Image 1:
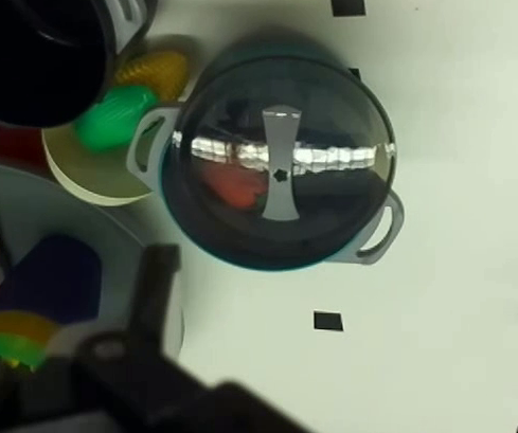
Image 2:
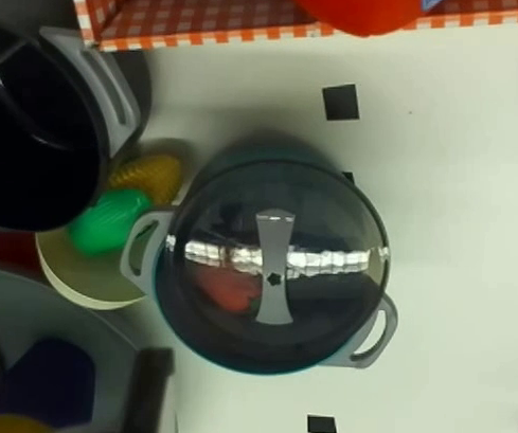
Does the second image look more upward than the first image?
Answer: Yes
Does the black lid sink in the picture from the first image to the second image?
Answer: Yes
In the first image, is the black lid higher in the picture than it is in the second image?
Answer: Yes
